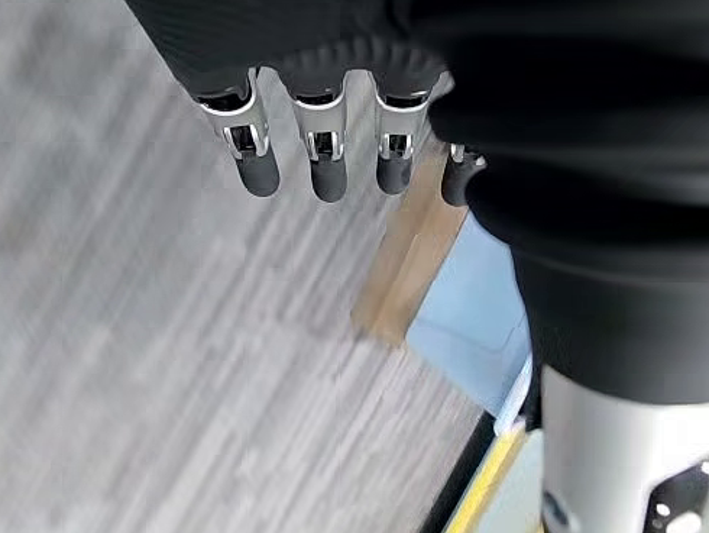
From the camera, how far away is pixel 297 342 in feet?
2.536

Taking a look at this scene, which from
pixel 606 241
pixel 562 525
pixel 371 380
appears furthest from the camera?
pixel 371 380

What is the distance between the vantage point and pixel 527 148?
58 mm

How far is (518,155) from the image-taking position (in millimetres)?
62

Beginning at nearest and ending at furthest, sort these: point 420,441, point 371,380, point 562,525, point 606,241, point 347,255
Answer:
point 606,241
point 562,525
point 347,255
point 371,380
point 420,441

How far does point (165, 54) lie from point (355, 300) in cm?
74.0

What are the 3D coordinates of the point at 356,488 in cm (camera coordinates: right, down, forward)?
(0.5, 55.9, 111.9)

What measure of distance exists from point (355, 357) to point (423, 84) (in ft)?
2.644

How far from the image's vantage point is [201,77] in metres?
0.101

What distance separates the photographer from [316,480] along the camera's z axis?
989 millimetres

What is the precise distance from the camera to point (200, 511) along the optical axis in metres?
0.794

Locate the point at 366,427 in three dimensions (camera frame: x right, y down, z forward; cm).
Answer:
(2.8, 37.4, 103.2)

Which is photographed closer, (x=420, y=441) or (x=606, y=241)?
(x=606, y=241)

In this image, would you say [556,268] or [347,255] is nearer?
[556,268]

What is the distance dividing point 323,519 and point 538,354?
1.167m

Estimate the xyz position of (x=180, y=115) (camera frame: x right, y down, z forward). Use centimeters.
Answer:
(-19.0, -16.4, 49.9)

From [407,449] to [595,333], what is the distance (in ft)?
4.143

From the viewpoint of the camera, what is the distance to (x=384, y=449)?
1.134 m

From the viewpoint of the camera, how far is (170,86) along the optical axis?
1.576ft

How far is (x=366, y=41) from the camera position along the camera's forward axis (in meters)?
0.084

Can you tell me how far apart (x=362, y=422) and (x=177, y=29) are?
1.011 m

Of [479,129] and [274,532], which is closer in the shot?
[479,129]

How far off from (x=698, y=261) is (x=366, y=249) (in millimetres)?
740
